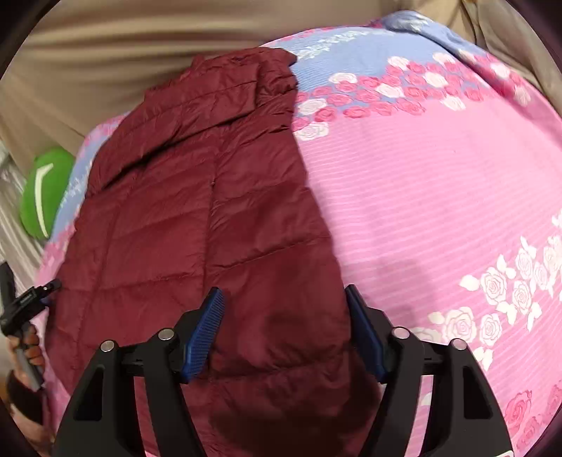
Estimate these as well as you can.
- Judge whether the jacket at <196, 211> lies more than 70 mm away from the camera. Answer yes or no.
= yes
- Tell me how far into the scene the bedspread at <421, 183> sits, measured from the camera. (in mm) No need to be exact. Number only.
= 148
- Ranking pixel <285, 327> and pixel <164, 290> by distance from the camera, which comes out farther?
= pixel <164, 290>
